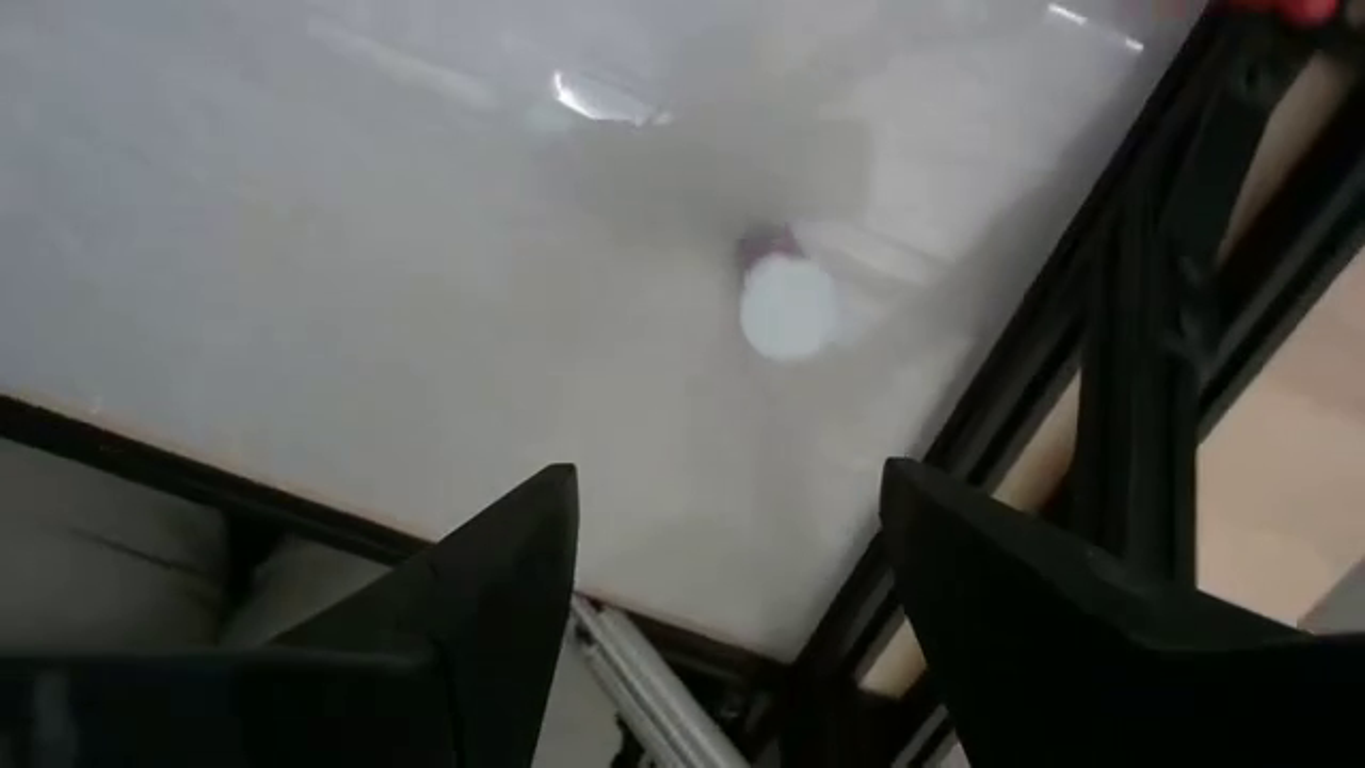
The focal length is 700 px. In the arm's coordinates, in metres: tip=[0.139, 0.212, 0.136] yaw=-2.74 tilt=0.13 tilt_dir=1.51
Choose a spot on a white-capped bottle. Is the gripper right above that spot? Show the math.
White-capped bottle: pixel (790, 306)
Going straight down, the gripper lands at: (734, 242)
Offset right in the image ≈ 0.013 m
Offset up in the image ≈ 0.002 m
Image right, in the arm's axes = (cos(yaw), sin(yaw)) = (cos(-2.74), sin(-2.74)) = (-0.920, -0.391)
Image up, in the arm's axes = (-sin(yaw), cos(yaw)) = (0.391, -0.920)
Move = offset right × image right + offset up × image up = 0.013 × (-0.920, -0.391) + 0.002 × (0.391, -0.920) = (-0.011, -0.007) m
Goal = tip + move = (0.139, 0.212) + (-0.011, -0.007) = (0.128, 0.205) m
Distance to move = √((-0.011)² + (-0.007)²) = 0.013 m
Lined up (within 0.02 m)? 0.013 < 0.02, so yes
